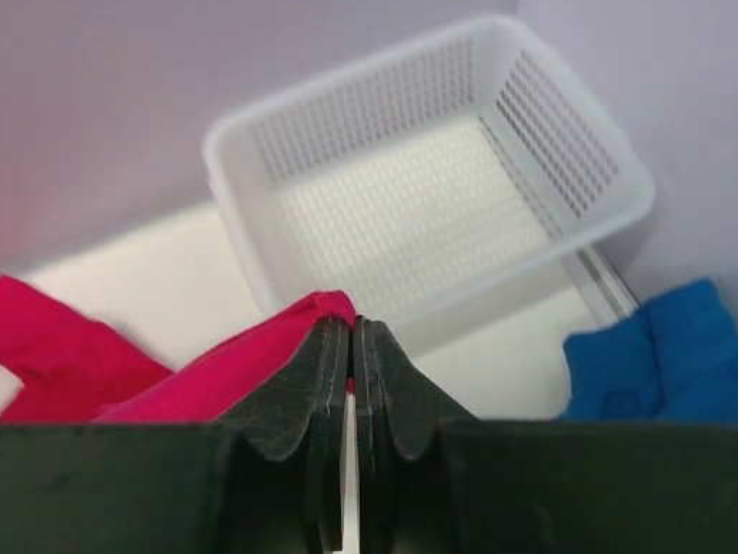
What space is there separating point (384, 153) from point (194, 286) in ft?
0.828

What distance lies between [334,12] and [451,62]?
146 mm

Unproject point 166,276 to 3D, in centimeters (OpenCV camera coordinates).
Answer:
(-21.5, -0.1, 58.9)

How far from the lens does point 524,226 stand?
583 millimetres

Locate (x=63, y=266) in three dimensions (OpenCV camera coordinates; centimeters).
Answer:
(-33.4, -1.2, 60.2)

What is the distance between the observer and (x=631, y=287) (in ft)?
1.959

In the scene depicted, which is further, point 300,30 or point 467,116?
point 467,116

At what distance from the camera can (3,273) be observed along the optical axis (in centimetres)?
59.9

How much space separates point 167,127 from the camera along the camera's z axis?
1.721 ft

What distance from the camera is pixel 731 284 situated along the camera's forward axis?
0.467 metres

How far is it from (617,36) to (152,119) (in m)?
0.415

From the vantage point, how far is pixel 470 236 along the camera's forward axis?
581 mm

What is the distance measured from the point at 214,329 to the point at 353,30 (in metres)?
0.318

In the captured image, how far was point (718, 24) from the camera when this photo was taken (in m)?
0.374

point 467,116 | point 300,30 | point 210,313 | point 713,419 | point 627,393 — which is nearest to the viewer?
point 713,419

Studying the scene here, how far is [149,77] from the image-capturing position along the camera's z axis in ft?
1.536

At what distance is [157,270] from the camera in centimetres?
59.1

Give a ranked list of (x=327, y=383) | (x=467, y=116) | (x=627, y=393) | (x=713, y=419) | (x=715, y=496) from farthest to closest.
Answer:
1. (x=467, y=116)
2. (x=627, y=393)
3. (x=713, y=419)
4. (x=327, y=383)
5. (x=715, y=496)

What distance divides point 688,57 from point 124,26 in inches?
16.74

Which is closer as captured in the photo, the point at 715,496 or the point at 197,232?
the point at 715,496

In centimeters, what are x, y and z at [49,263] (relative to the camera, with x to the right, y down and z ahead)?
(-35.2, -1.5, 60.4)

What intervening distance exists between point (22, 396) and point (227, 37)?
0.394 metres

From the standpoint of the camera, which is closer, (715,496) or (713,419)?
(715,496)
